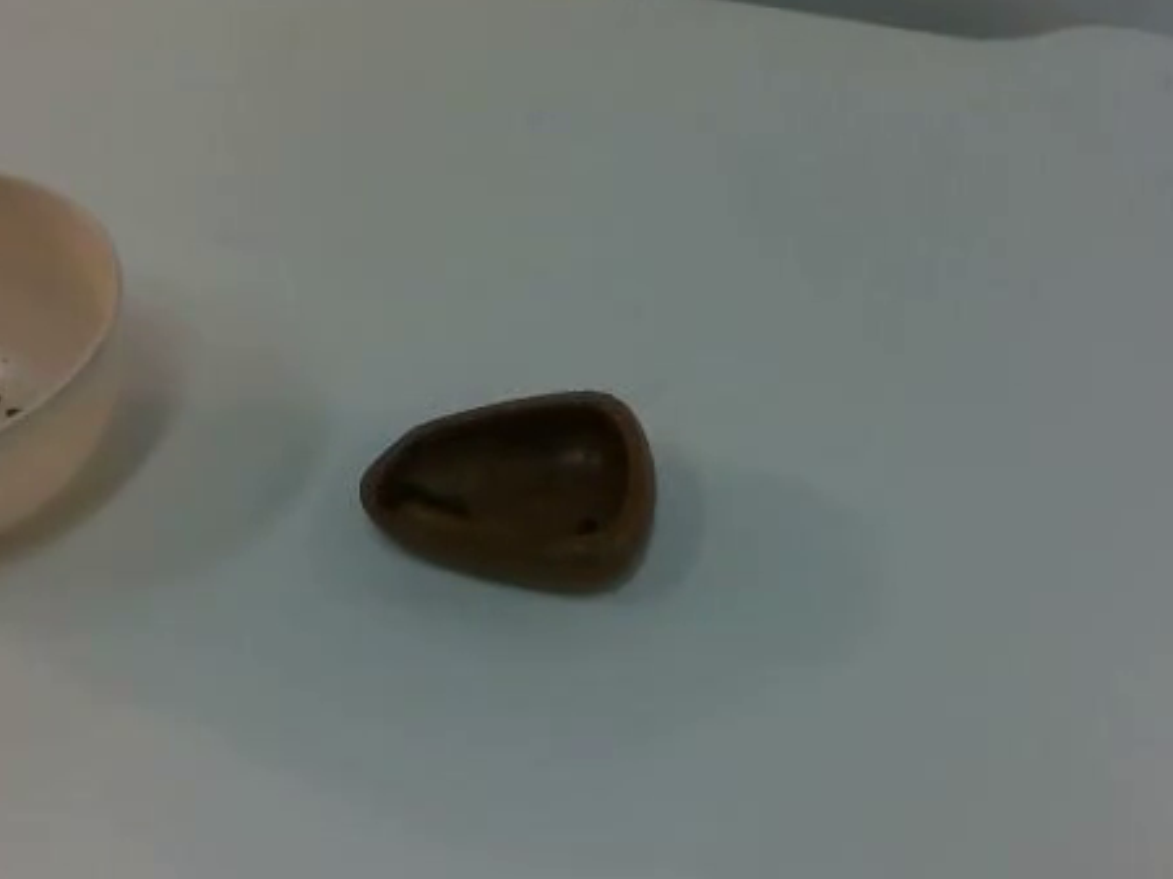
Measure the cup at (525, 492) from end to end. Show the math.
Real span ≈ 9.4 cm
Opposite edges: (361, 492), (655, 492)
Apparent span = 655 - 361 = 294 px
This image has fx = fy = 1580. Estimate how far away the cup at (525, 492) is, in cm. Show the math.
Distance from the camera = focal length * real span / apparent span = 1580 * 9.4 / 294 = 50.5 cm
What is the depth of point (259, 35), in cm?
72.1
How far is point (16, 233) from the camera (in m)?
0.543
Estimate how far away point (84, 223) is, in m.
0.518
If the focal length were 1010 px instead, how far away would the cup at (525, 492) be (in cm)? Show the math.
Distance from the camera = focal length * real span / apparent span = 1010 * 9.4 / 294 = 32.3 cm
